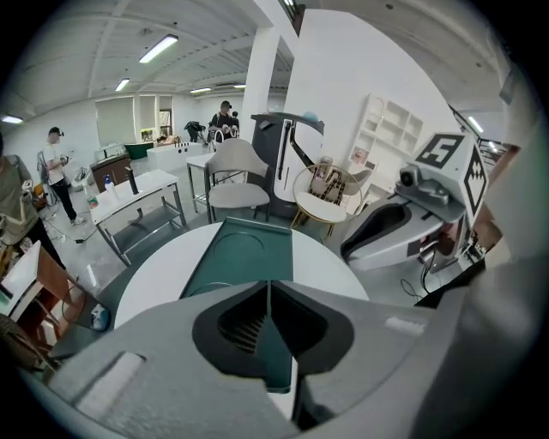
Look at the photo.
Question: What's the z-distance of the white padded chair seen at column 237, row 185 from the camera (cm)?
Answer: around 106.3 cm

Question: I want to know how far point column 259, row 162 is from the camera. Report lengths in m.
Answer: around 1.031 m

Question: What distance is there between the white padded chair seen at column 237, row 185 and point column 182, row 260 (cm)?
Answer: around 90.3 cm

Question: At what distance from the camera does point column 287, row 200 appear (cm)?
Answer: around 135.5 cm

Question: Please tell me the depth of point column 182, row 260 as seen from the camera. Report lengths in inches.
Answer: around 9.5 in

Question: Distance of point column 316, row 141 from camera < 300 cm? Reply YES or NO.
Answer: YES

